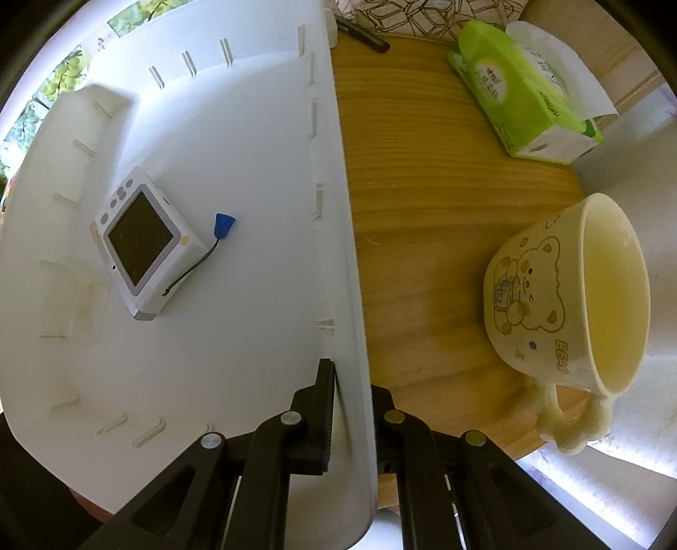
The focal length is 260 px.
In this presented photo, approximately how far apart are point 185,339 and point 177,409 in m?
0.052

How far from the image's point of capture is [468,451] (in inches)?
2.37

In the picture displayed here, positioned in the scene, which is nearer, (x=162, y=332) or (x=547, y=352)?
(x=547, y=352)

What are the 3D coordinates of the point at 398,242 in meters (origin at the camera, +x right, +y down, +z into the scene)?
(0.040, -0.038, 0.179)

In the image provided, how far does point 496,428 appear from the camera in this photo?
172 mm

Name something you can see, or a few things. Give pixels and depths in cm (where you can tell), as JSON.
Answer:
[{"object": "green tissue pack", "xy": [525, 88]}, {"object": "dark screen", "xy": [141, 248]}, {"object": "blue tag", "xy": [224, 224], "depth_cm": 15.3}, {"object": "white bin", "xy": [190, 126], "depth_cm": 16.0}, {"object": "dark pen", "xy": [363, 36]}, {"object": "cream bear-print mug", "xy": [567, 296]}]

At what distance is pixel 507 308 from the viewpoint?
0.137 m

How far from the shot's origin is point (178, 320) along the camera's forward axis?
15.0 centimetres

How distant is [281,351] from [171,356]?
7.9 centimetres

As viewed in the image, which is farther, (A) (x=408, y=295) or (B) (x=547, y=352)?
(A) (x=408, y=295)

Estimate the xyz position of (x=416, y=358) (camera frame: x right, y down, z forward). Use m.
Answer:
(0.052, 0.043, 0.173)

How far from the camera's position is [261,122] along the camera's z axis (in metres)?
0.164

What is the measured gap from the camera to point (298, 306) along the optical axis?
0.157 meters

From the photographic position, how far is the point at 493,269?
6.32 inches

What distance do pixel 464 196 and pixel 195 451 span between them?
0.230m

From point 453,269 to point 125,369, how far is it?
0.854 ft

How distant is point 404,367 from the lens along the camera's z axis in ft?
0.565

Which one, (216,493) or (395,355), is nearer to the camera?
(216,493)
